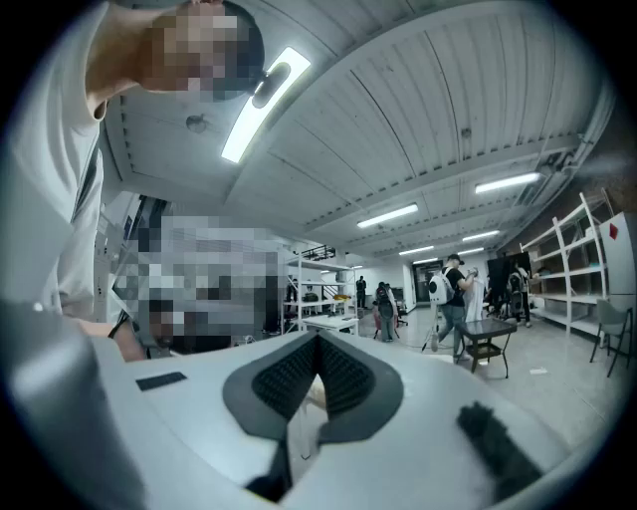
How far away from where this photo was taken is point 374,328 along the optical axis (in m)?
4.044

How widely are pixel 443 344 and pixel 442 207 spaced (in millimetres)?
2945

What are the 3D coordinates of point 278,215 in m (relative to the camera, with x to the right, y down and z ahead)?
(-0.951, -0.872, 3.188)

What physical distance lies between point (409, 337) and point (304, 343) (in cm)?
419.1

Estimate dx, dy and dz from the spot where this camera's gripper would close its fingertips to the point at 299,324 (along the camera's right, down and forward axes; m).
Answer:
(-0.378, 1.159, 2.359)

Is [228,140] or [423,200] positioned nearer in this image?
[228,140]

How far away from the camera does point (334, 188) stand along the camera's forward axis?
2.335 meters

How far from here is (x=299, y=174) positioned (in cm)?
203.9

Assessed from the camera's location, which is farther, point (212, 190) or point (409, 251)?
point (409, 251)

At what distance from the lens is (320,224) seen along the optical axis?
3.355m

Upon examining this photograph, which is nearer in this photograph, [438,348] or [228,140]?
[228,140]

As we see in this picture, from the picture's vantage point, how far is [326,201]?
2.763 meters

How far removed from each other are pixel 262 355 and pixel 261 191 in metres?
2.711

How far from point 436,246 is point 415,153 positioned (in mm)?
4275

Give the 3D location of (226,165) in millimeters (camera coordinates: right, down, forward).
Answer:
(-1288, -1214, 1661)

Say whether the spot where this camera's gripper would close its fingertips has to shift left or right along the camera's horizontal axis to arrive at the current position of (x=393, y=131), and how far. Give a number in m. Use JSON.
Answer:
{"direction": "right", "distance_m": 0.849}

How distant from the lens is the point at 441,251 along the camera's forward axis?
4.957 m

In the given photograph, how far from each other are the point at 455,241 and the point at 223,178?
255.47 inches

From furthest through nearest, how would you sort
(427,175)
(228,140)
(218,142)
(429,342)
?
(429,342) → (427,175) → (218,142) → (228,140)

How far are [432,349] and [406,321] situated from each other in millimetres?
2441

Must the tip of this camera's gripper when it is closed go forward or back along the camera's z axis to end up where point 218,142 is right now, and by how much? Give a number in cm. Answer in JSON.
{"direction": "forward", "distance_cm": 120.0}

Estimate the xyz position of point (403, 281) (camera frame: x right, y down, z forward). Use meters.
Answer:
(3.150, 1.010, 5.254)

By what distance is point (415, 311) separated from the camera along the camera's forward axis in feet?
17.950

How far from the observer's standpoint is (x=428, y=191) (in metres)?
2.311

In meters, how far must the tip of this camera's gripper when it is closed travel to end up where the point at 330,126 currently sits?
1.919

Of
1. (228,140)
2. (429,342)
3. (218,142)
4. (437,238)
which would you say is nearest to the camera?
(228,140)

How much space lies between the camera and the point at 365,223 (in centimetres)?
287.7
